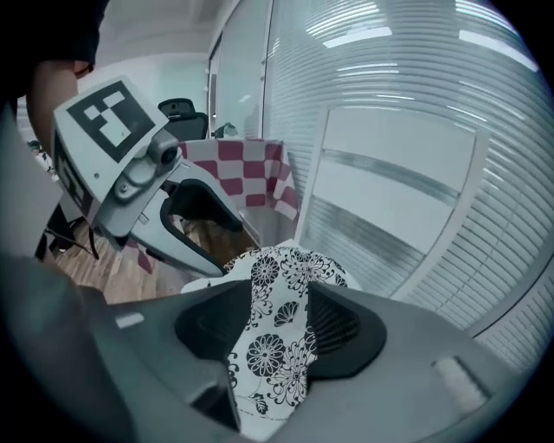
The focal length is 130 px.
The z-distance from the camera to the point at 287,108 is 43.9 cm.
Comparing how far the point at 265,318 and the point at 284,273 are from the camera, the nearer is the point at 265,318.
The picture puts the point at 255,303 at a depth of 27.0 cm.
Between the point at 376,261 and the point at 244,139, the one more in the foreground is the point at 376,261.
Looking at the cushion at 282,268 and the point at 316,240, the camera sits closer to the cushion at 282,268.
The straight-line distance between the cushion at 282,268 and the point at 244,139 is 43.0 cm.
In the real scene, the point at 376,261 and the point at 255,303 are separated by 37.4 cm, point to point.
